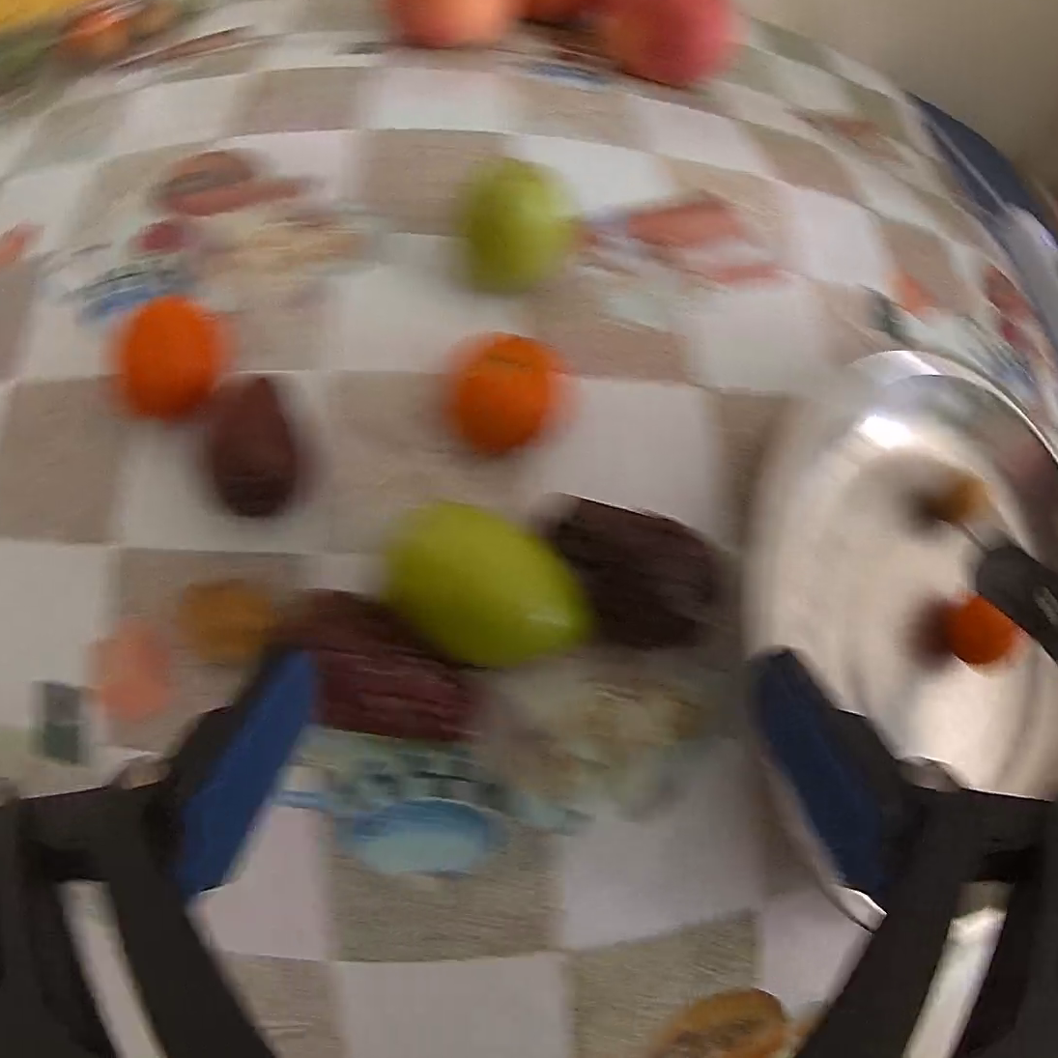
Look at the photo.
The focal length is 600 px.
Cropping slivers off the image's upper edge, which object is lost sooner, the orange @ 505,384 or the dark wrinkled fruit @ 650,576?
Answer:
the orange
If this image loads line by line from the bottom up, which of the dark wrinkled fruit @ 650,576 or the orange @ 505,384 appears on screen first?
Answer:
the dark wrinkled fruit
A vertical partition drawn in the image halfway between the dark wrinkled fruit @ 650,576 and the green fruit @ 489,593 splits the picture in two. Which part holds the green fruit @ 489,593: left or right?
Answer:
left
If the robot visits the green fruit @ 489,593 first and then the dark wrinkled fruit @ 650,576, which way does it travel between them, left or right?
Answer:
right
